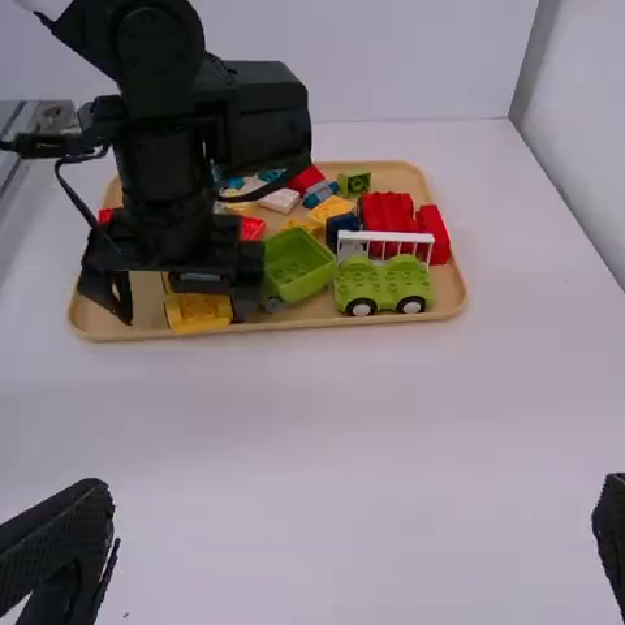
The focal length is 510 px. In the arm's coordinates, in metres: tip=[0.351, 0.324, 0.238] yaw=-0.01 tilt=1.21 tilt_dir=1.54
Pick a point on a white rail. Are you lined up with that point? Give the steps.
White rail: pixel (386, 237)
Spot straight below the gripper: below the picture
Gap right in the picture ≈ 0.043 m
Gap up in the picture ≈ 0.369 m
Picture right, in the arm's axes = (cos(yaw), sin(yaw)) = (cos(-0.01), sin(-0.01)) = (1.000, -0.010)
Picture up, in the arm's axes = (-sin(yaw), cos(yaw)) = (0.010, 1.000)
Move = gap right * picture right + gap up * picture up = 0.043 * (1.000, -0.010) + 0.369 * (0.010, 1.000) = (0.047, 0.369) m
Goal = tip + move = (0.351, 0.324) + (0.047, 0.369) = (0.398, 0.693) m
Length of the move = sqrt(0.047^2 + 0.369^2) = 0.372 m
Lined up (within 0.02 m)? 0.372 >= 0.02, so no
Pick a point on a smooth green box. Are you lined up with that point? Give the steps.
Smooth green box: pixel (298, 264)
Spot straight below the gripper: below the picture
Gap right in the picture ≈ -0.041 m
Gap up in the picture ≈ 0.342 m
Picture right, in the arm's axes = (cos(yaw), sin(yaw)) = (cos(-0.01), sin(-0.01)) = (1.000, -0.010)
Picture up, in the arm's axes = (-sin(yaw), cos(yaw)) = (0.010, 1.000)
Move = gap right * picture right + gap up * picture up = -0.041 * (1.000, -0.010) + 0.342 * (0.010, 1.000) = (-0.038, 0.342) m
Goal = tip + move = (0.351, 0.324) + (-0.038, 0.342) = (0.313, 0.666) m
Length of the move = sqrt((-0.038)^2 + 0.342^2) = 0.344 m
Lined up (within 0.02 m)? 0.344 >= 0.02, so no
